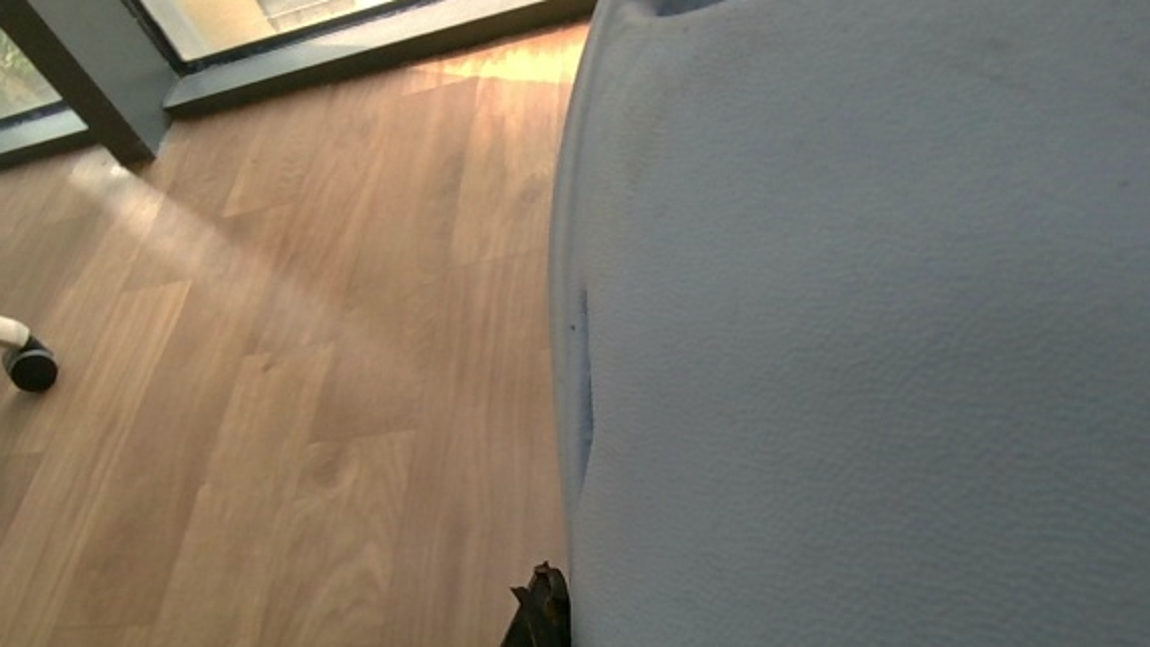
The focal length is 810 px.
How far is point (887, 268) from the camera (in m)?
0.07
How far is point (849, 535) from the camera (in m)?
0.07
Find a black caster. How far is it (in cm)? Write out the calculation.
Location: (31, 362)
Endpoints: (20, 347), (46, 390)
Size in pixels = √((46 − 20)² + (390 − 347)²) = 50 px
Real size ≈ 5.6 cm
Depth = focal length × real size / size in pixels = 810 × 5.6 / 50 = 90.7 cm
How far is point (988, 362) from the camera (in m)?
0.07
